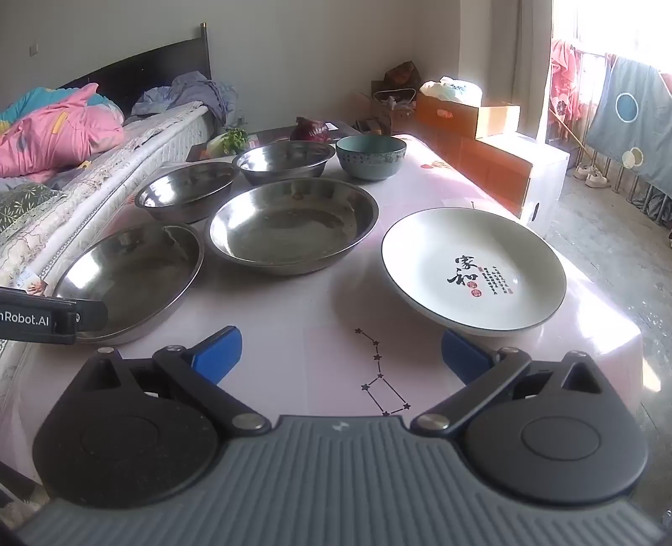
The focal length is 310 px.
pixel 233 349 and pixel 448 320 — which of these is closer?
pixel 233 349

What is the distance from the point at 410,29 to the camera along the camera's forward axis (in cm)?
162.6

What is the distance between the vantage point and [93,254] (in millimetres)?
305

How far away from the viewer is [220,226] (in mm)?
351

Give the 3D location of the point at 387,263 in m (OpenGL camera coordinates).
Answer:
(0.041, -0.005, -0.273)

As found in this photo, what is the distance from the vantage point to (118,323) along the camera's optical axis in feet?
0.842

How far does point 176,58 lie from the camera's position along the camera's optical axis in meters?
1.465

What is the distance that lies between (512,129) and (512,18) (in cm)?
67.3

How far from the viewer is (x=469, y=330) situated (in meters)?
0.214

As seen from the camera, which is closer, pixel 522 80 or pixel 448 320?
pixel 448 320

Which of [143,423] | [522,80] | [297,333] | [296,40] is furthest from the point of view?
[296,40]

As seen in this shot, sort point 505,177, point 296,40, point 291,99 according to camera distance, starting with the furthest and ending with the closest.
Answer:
point 291,99
point 296,40
point 505,177

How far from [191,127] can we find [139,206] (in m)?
1.099

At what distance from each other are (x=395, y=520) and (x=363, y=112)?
2.143 meters

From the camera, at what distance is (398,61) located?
1.759 metres

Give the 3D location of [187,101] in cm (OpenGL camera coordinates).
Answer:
(-77.1, 78.9, -131.4)

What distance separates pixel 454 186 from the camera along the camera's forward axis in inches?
18.50

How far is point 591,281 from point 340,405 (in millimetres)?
319

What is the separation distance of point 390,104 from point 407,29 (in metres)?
0.635

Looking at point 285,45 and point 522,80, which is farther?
point 285,45

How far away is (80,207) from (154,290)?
0.374m

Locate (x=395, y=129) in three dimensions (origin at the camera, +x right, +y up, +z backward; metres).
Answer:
(0.321, 0.742, -1.710)

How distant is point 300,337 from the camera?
249 millimetres
